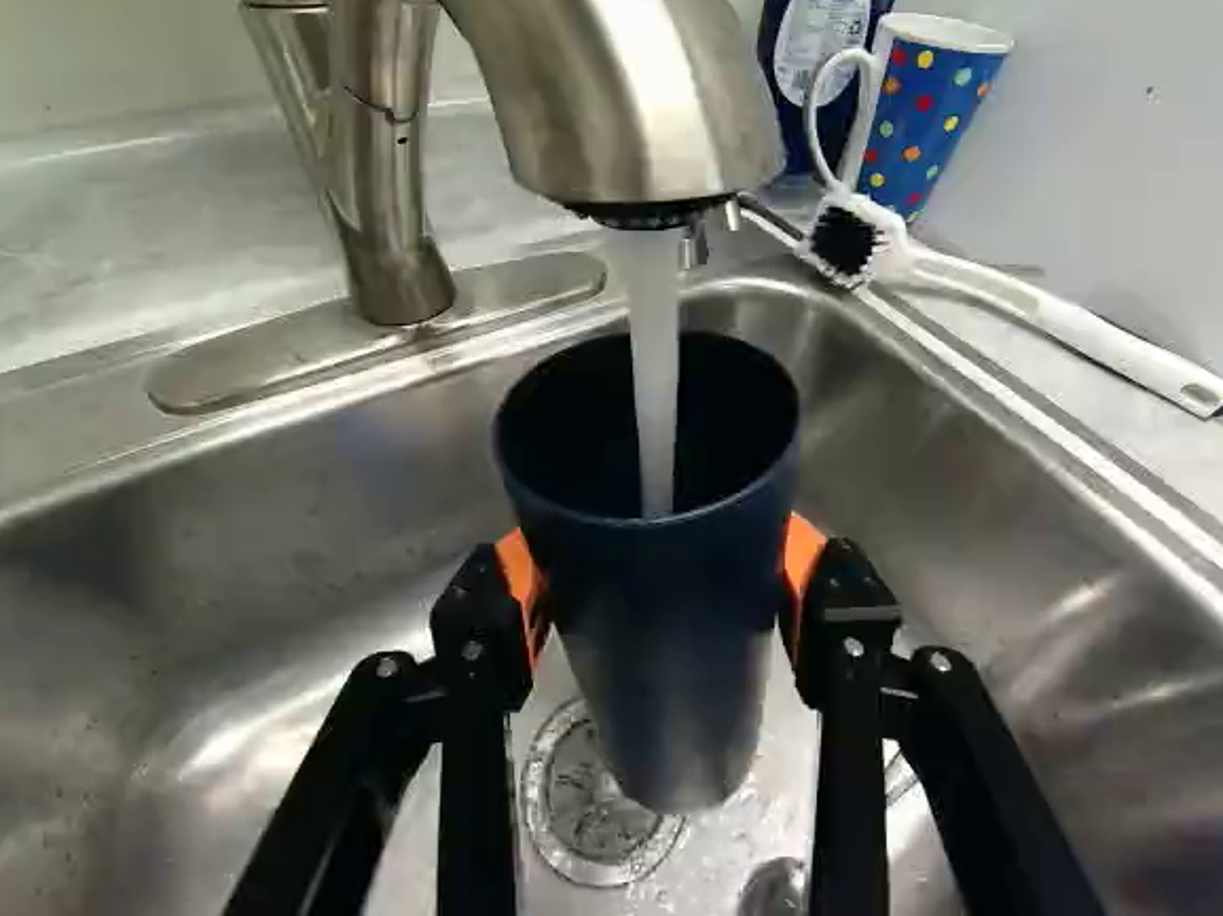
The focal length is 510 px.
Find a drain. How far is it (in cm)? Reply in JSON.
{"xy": [595, 804], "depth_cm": 34.2}
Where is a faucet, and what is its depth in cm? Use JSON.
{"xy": [608, 62], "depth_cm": 8.2}
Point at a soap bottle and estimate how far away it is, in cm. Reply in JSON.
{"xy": [826, 30], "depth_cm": 36.2}
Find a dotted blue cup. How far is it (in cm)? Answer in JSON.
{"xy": [929, 111], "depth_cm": 33.8}
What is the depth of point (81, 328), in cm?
27.3
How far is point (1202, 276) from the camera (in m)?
0.302
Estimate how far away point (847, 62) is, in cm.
34.4
